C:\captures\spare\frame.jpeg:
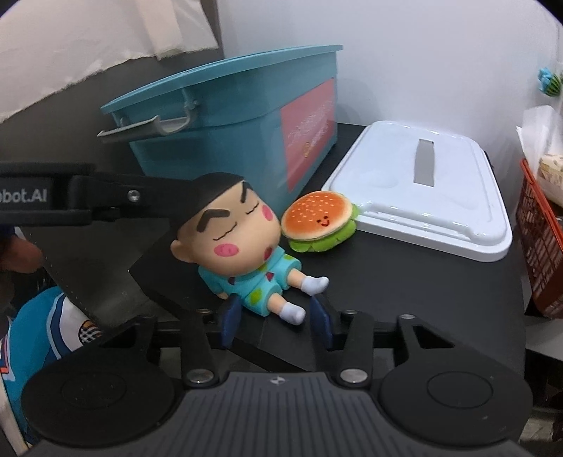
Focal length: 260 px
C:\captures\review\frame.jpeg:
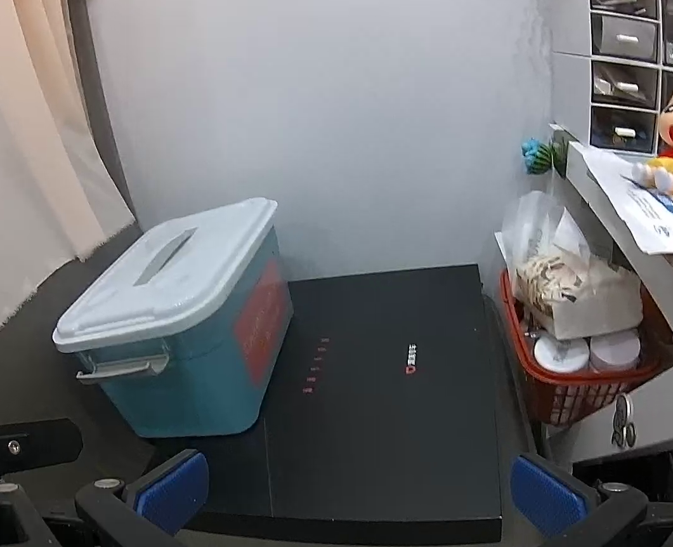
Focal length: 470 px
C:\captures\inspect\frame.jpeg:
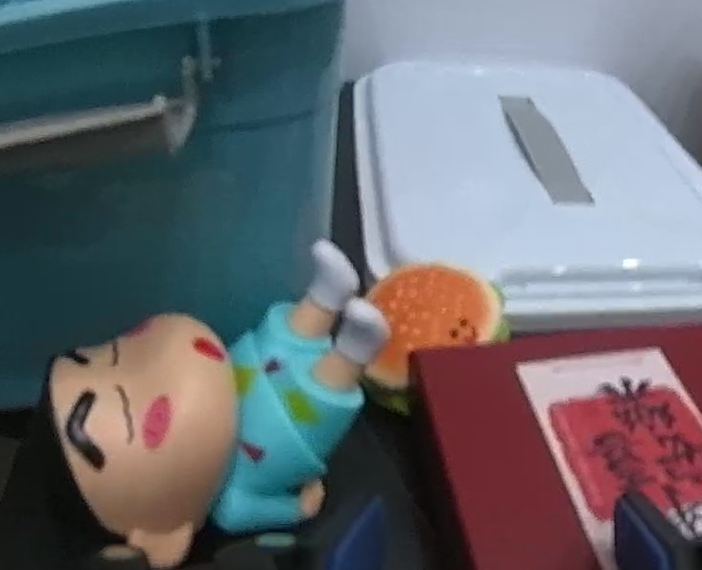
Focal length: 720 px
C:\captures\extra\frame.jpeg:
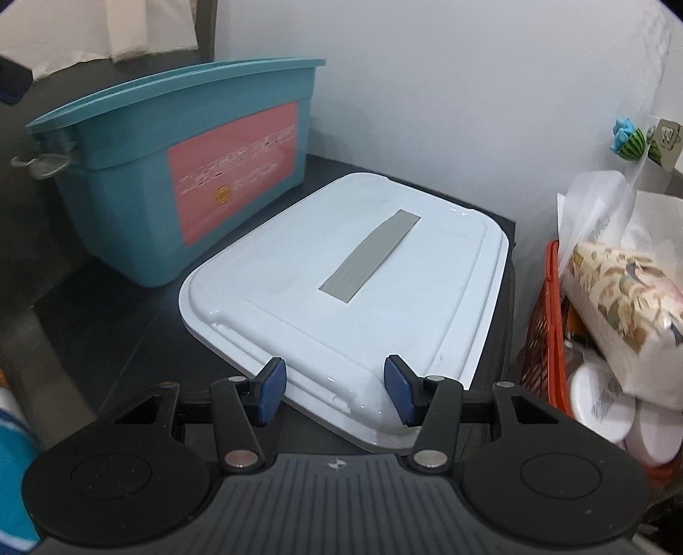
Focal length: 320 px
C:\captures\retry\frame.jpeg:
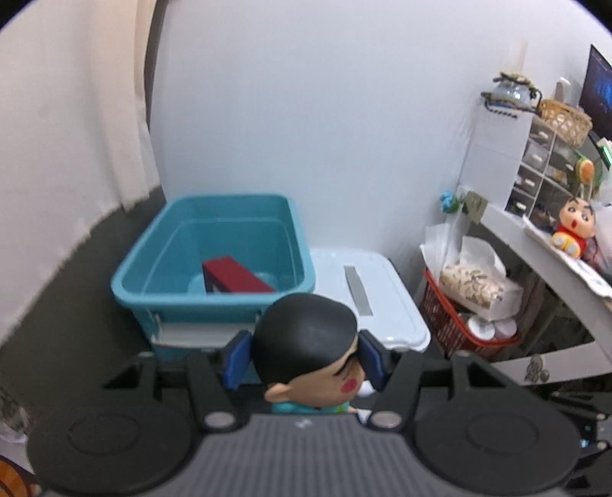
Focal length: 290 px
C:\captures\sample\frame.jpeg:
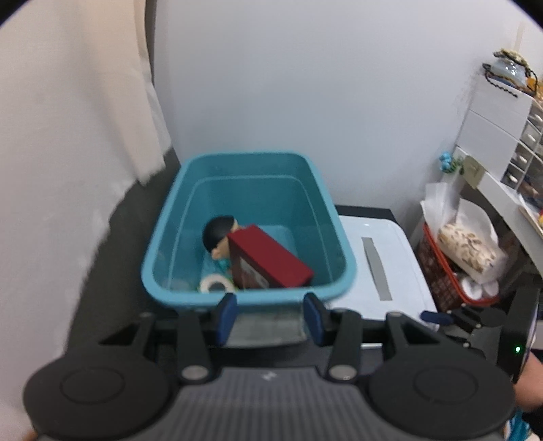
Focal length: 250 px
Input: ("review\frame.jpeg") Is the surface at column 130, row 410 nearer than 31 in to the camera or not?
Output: Yep.
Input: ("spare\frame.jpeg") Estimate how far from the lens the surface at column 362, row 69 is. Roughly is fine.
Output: Estimated at 14 in.
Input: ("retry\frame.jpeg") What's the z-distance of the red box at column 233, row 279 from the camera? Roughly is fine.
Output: Roughly 12 in.
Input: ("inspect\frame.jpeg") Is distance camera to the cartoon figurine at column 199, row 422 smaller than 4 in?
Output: Nope.
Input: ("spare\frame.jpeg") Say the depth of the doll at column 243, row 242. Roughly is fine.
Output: 6 in, roughly.
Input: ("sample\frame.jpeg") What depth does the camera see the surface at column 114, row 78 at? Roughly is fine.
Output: Looks like 7 in.
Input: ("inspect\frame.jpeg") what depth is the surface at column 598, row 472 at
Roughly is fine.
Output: Maybe 7 in.
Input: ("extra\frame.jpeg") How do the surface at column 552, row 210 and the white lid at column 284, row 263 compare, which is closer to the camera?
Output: The white lid at column 284, row 263, I think.
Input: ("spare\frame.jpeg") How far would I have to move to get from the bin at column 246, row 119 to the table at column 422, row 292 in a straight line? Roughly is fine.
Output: It's about 7 in.
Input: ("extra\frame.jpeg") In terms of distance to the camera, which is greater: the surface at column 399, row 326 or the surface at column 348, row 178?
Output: I think the surface at column 348, row 178.
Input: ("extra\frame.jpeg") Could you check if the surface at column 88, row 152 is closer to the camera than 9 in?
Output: Yep.
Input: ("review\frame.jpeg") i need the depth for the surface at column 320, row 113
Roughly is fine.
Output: Close to 24 in.
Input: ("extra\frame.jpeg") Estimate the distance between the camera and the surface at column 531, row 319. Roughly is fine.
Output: The camera is 11 in from the surface at column 531, row 319.
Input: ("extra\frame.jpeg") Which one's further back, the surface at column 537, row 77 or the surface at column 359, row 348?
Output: It would be the surface at column 537, row 77.
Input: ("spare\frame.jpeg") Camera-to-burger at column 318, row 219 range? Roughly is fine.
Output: The burger at column 318, row 219 sits about 8 in away.
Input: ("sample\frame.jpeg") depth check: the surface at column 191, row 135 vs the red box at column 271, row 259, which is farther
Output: The surface at column 191, row 135 is farther.
